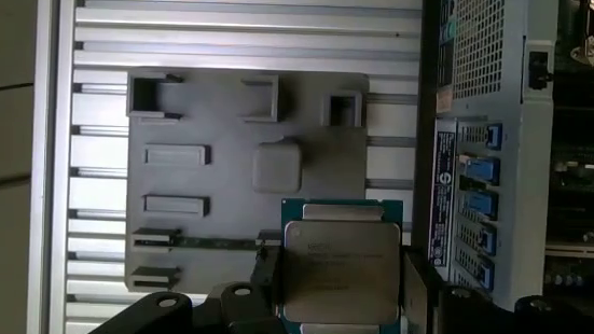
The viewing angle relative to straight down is 6°.
